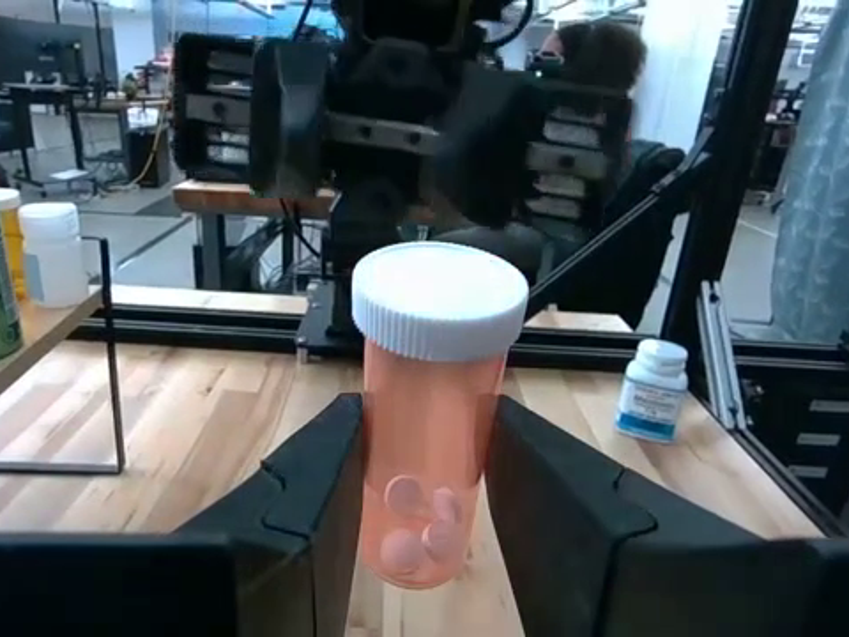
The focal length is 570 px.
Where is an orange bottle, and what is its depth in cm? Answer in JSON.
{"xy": [441, 292], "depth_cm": 8.8}
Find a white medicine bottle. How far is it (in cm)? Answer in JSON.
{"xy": [653, 391], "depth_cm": 52.1}
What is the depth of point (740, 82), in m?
0.536
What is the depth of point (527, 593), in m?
0.081
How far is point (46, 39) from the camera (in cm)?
492.6
